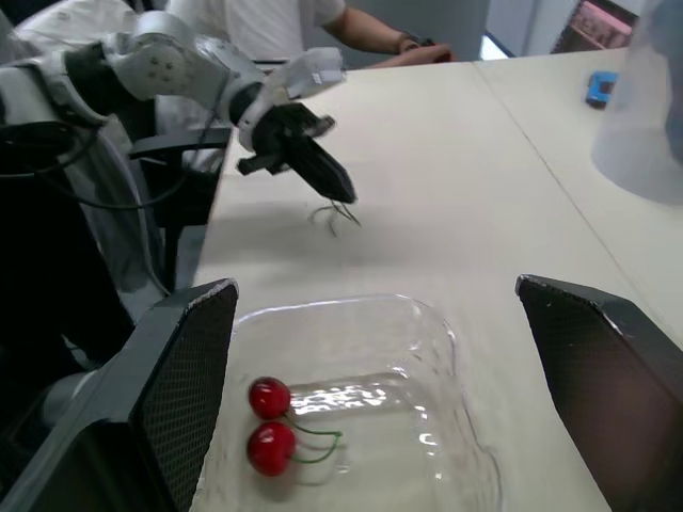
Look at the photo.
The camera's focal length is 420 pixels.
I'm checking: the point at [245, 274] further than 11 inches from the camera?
yes

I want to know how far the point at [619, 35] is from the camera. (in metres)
0.826 metres

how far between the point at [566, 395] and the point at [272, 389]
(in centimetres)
22.2 centimetres

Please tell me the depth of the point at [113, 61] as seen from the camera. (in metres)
0.343 metres

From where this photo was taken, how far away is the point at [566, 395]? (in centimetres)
8.1 centimetres

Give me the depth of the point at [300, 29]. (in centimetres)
84.0 centimetres

